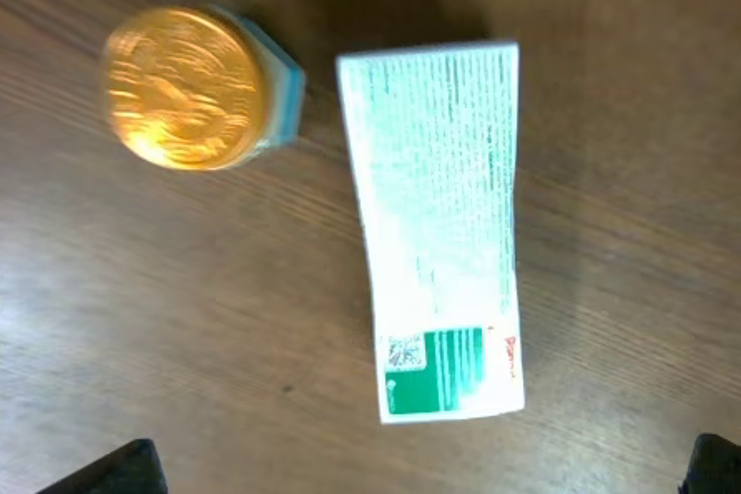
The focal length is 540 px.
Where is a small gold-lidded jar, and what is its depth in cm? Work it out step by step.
Pixel: (193, 82)
Endpoints: (196, 168), (207, 10)
Apparent size = √((207 - 196)² + (168 - 10)²) = 158 px
Real size ≈ 3.8 cm
Depth = focal length × real size / apparent size = 540 × 3.8 / 158 = 13.0 cm
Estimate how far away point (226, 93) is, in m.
0.13
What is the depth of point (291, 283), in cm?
20.3
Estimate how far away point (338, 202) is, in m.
0.19
